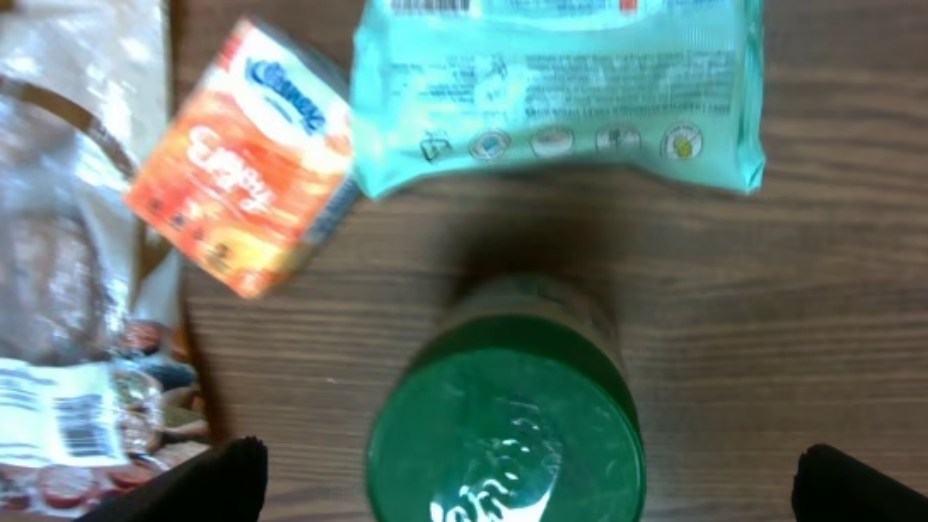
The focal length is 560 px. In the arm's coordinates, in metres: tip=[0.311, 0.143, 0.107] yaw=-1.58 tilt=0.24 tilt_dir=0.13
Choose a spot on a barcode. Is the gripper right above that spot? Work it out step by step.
Barcode: at (77, 410)
Where the gripper would land: (534, 438)
Error right in the image ≈ -0.160 m
Error up in the image ≈ -0.031 m, ignoring height (the point only appears above the landing spot because of the viewpoint)
Image right, in the arm's axes = (cos(yaw), sin(yaw)) = (cos(-1.58), sin(-1.58)) = (-0.009, -1.000)
Image up, in the arm's axes = (-sin(yaw), cos(yaw)) = (1.000, -0.009)
Move = error right × image right + error up × image up = -0.160 × (-0.009, -1.000) + (-0.031) × (1.000, -0.009) = (-0.030, 0.160) m
Goal = tip + move = (0.311, 0.143) + (-0.030, 0.160) = (0.281, 0.303) m
Distance to move = √((-0.030)² + 0.160²) = 0.163 m
Lined up (within 0.02 m)? 0.163 ≥ 0.02, so no
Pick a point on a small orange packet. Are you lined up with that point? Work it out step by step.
Small orange packet: at (243, 191)
Where the gripper would land: (534, 438)
Error right in the image ≈ -0.095 m
Error up in the image ≈ 0.043 m
Image right, in the arm's axes = (cos(yaw), sin(yaw)) = (cos(-1.58), sin(-1.58)) = (-0.009, -1.000)
Image up, in the arm's axes = (-sin(yaw), cos(yaw)) = (1.000, -0.009)
Move = error right × image right + error up × image up = -0.095 × (-0.009, -1.000) + 0.043 × (1.000, -0.009) = (0.044, 0.095) m
Goal = tip + move = (0.311, 0.143) + (0.044, 0.095) = (0.355, 0.238) m
Distance to move = √(0.044² + 0.095²) = 0.105 m
Lined up (within 0.02 m)? 0.105 ≥ 0.02, so no
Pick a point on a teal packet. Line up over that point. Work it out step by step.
Teal packet: at (531, 67)
Where the gripper would land: (534, 438)
Error right in the image ≈ -0.004 m
Error up in the image ≈ 0.080 m
Image right, in the arm's axes = (cos(yaw), sin(yaw)) = (cos(-1.58), sin(-1.58)) = (-0.009, -1.000)
Image up, in the arm's axes = (-sin(yaw), cos(yaw)) = (1.000, -0.009)
Move = error right × image right + error up × image up = -0.004 × (-0.009, -1.000) + 0.080 × (1.000, -0.009) = (0.080, 0.003) m
Goal = tip + move = (0.311, 0.143) + (0.080, 0.003) = (0.391, 0.146) m
Distance to move = √(0.080² + 0.003²) = 0.080 m
Lined up before the move (within 0.02 m)? 0.080 ≥ 0.02, so no
